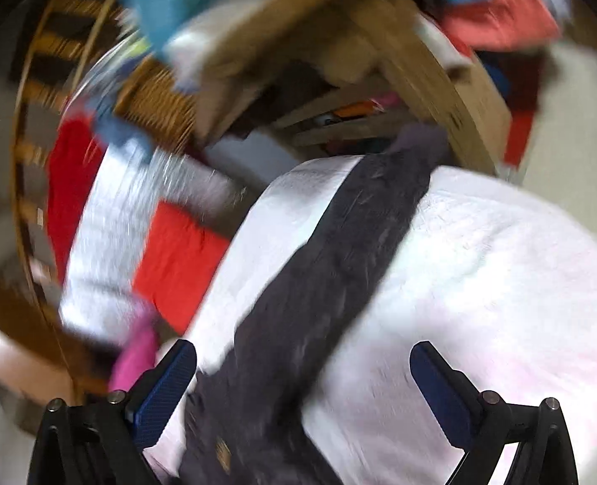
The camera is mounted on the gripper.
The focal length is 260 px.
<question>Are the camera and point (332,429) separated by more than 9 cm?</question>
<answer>yes</answer>
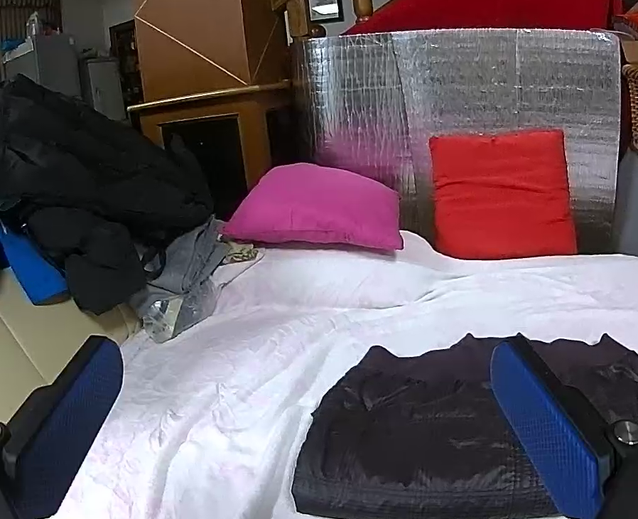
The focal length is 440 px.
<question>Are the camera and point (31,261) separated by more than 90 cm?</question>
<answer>no</answer>
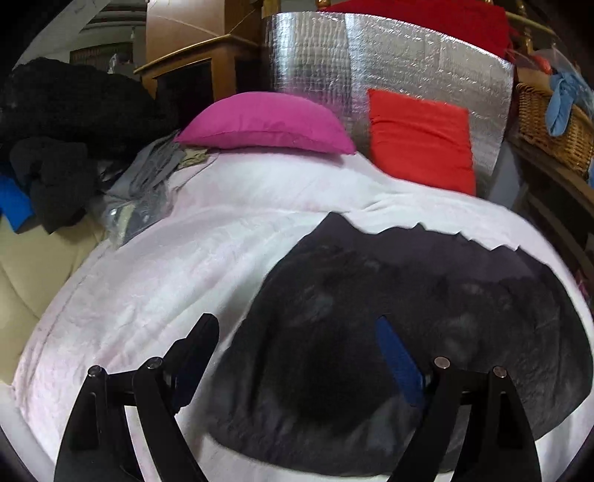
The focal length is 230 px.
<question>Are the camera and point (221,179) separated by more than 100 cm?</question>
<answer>no</answer>
